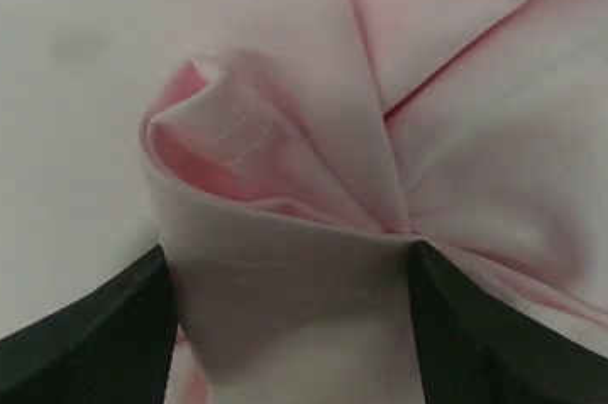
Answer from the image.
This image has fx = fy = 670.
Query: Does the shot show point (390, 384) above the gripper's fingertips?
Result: No.
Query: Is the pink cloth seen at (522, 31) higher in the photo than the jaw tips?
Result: Yes.
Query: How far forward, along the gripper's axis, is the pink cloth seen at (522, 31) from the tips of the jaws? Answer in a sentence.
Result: I'd say 2.2 cm.
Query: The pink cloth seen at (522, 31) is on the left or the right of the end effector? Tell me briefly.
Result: From what I can see, right.
